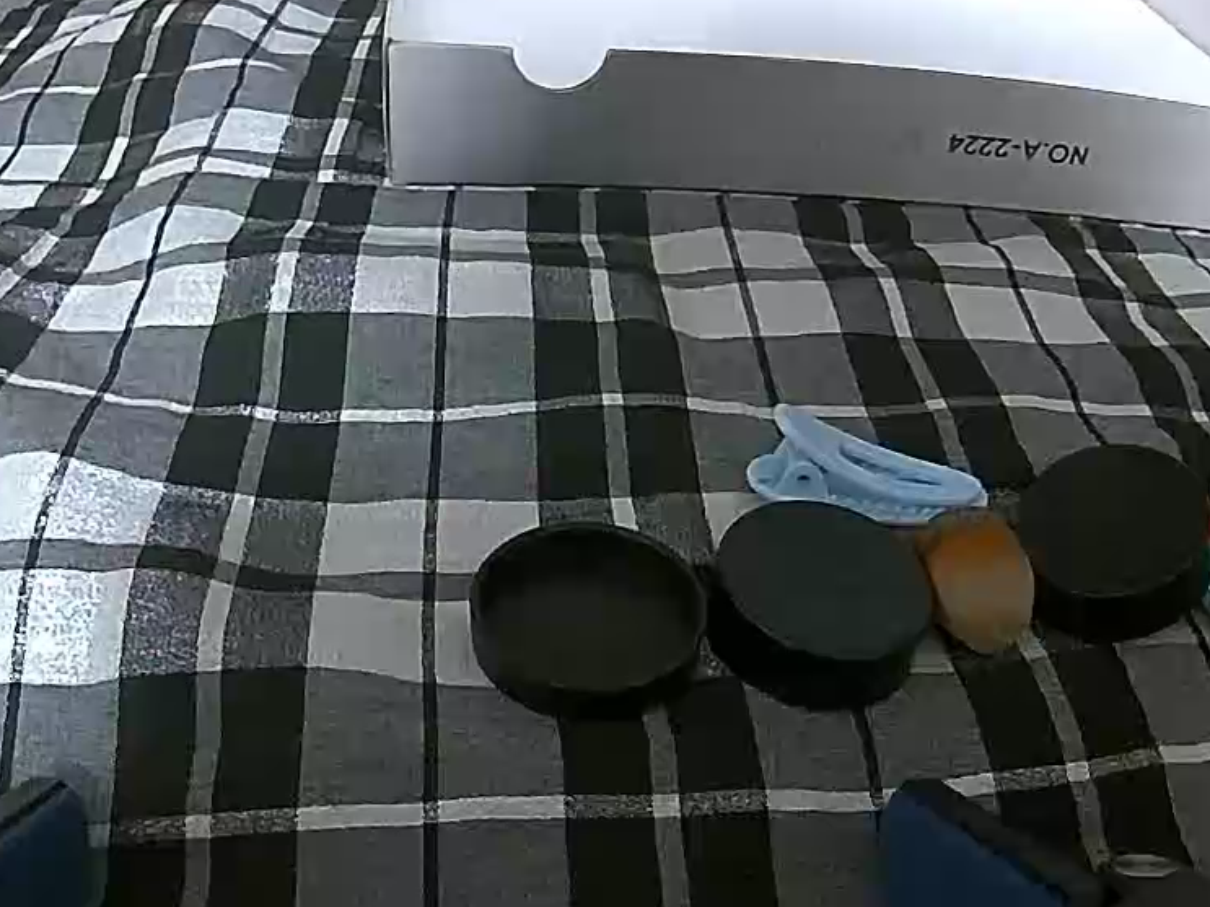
- Is the thick black round puck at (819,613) found to the left or right of the round black disc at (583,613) in this wrist-cam image?
= right
- In comparison to the round black disc, how is the shallow white box at (1018,90) placed relative to the camera: closer or farther?
= farther
- The thick black round puck stays put; to reach it, must the shallow white box at (1018,90) move farther from the camera or closer to it?
= closer
- Is the round black disc narrow enough for the fingers, given they open to 20 mm? (Y/N)
= N
- which way does the shallow white box at (1018,90) need to move to get to the round black disc? left or right?
= left
- In this gripper camera view, is the thick black round puck too wide to fit between fingers that open to 64 mm? (Y/N)
= N
- Regarding the picture, is the shallow white box at (1018,90) down or up from the thick black round puck?
= up
